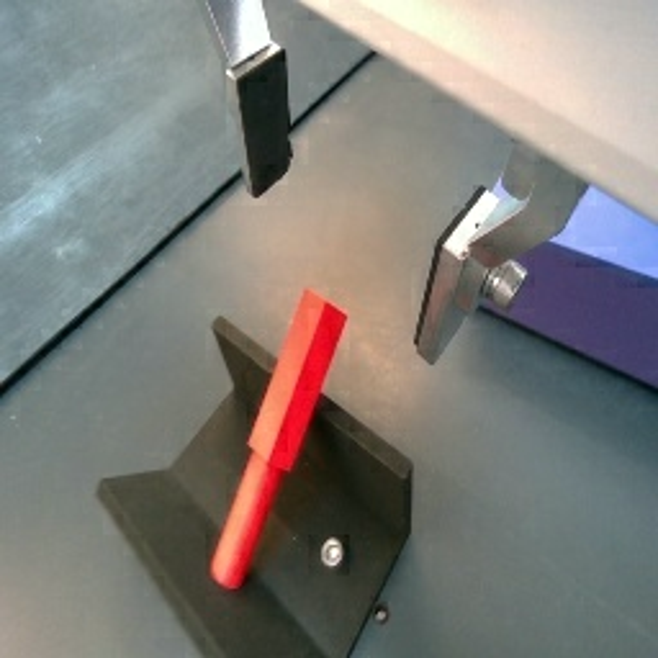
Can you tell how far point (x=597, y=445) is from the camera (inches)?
7.8

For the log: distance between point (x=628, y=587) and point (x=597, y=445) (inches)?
2.0

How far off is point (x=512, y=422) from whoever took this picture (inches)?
8.3

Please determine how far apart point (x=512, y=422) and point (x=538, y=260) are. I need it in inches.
2.6

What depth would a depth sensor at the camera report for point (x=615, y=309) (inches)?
7.8

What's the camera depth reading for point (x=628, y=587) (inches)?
6.5

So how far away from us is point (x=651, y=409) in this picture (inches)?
8.0

